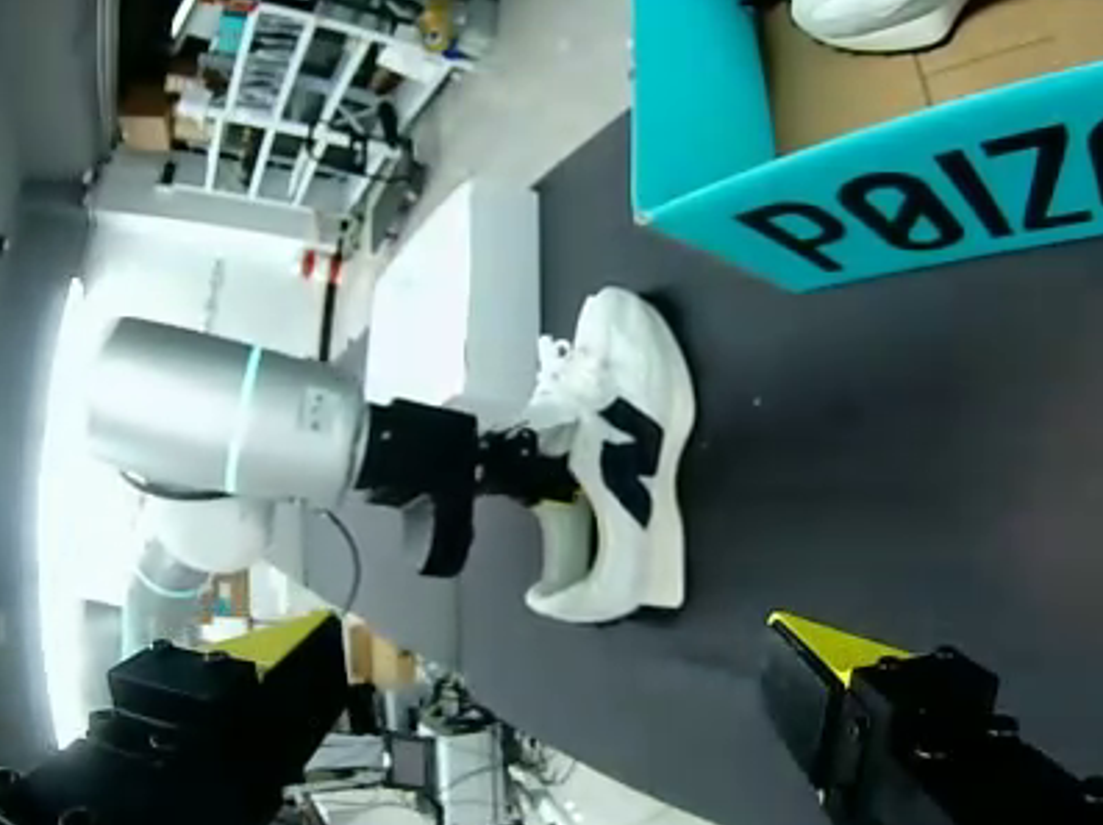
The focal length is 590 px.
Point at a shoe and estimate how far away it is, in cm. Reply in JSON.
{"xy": [612, 401], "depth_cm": 47.2}
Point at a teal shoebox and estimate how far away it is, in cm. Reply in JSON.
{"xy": [846, 156], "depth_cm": 21.9}
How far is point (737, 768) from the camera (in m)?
0.392
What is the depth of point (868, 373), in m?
0.352
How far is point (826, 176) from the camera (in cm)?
23.8
